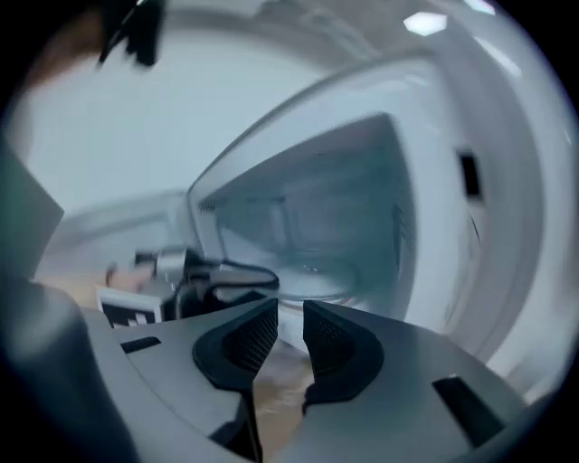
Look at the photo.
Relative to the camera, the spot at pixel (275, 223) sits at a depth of 38.8 cm.
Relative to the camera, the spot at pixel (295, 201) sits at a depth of 38.2 cm.
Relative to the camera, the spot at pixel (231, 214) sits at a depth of 27.0 cm.
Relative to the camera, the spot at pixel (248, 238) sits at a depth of 32.1 cm.
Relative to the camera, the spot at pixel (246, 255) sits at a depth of 31.5 cm.
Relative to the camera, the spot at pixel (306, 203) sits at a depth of 36.6 cm.
